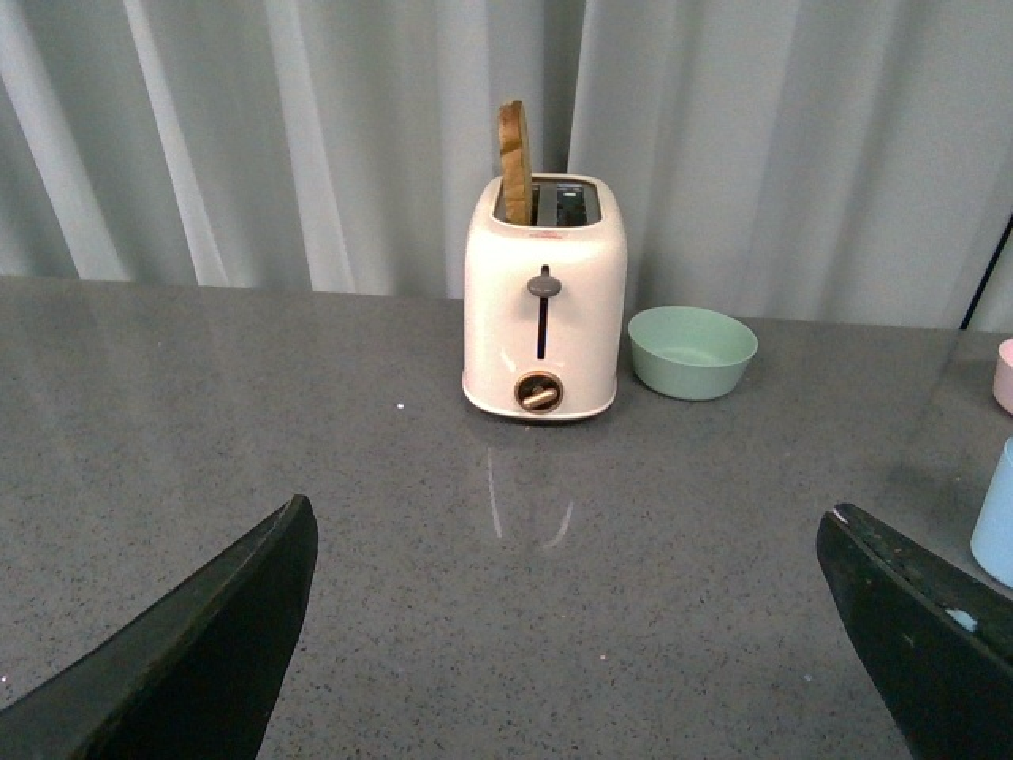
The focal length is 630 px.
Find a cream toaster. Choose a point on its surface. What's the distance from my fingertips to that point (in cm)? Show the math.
Where the fingertips would meet: pixel (561, 521), depth ≈ 10.2 cm
Cream toaster: pixel (546, 281), depth ≈ 45.1 cm
Forward = object depth − fingertip depth = 45.1 − 10.2 = 34.9 cm
Right of the fingertips ≈ 2.0 cm
Down from the fingertips ≈ -9.8 cm
Distance = √(forward² + right² + down²) = √(34.9² + 2.0² + (-9.8)²) = 36.3 cm
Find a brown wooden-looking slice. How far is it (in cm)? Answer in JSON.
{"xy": [515, 157], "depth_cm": 50.6}
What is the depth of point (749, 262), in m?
0.711
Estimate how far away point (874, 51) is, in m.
0.593
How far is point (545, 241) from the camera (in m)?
0.467
